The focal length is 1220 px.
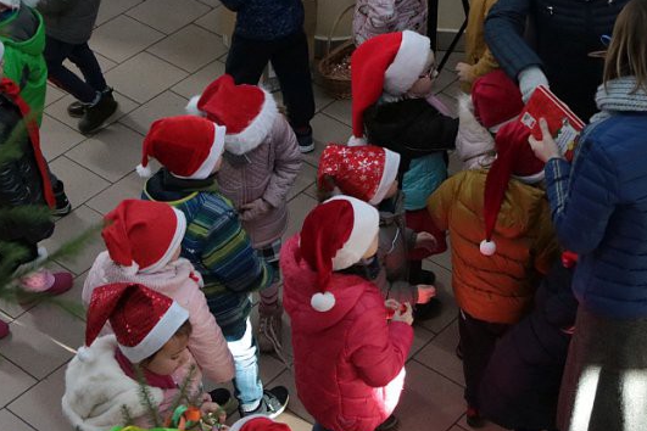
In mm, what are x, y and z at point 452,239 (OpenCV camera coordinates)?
(400, 74, 3783)

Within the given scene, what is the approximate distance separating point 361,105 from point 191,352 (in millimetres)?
1011

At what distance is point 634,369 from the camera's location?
3.36 m

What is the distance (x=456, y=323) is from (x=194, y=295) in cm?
137

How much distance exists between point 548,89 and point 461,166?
51.9 inches

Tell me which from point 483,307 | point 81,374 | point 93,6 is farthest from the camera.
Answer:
point 93,6

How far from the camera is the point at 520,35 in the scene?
13.7 ft

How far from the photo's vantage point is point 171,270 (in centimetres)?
346

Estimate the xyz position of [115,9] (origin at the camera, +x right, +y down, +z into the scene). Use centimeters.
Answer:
(-107, -107, 634)

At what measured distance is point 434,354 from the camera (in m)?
4.44

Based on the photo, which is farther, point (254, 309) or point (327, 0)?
point (327, 0)

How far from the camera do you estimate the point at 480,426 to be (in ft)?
13.7

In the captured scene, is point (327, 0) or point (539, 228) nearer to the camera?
point (539, 228)

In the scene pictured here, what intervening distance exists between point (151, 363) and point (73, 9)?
2.37m

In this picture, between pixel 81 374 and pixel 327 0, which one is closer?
pixel 81 374

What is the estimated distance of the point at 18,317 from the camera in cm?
460

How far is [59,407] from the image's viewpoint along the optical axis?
4.26 m

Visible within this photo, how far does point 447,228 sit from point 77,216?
1858 mm

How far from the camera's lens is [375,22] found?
4957 mm

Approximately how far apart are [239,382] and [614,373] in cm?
124

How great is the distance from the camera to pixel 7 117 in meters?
4.05

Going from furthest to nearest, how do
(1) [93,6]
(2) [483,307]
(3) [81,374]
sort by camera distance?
(1) [93,6] > (2) [483,307] > (3) [81,374]

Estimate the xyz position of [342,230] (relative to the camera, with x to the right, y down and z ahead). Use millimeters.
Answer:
(52, 40, 3225)
